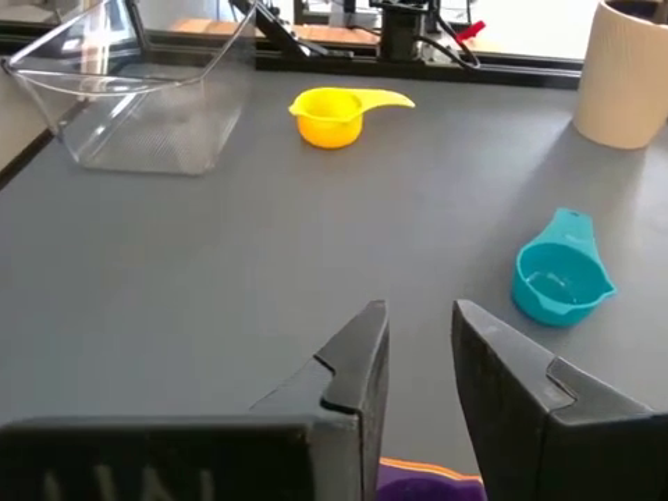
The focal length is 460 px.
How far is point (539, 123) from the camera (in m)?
0.555
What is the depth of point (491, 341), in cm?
8.3
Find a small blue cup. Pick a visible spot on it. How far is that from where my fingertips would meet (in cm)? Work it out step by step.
Where the fingertips would meet: pixel (431, 331), depth ≈ 10.9 cm
Small blue cup: pixel (561, 279), depth ≈ 34.8 cm
Ahead = object depth - fingertip depth = 34.8 - 10.9 = 23.9 cm
Right of the fingertips ≈ 12.2 cm
Down from the fingertips ≈ 0.1 cm
Straight-line distance = √(ahead² + right² + down²) = √(23.9² + 12.2² + 0.1²) = 26.8 cm
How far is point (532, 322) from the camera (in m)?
0.327
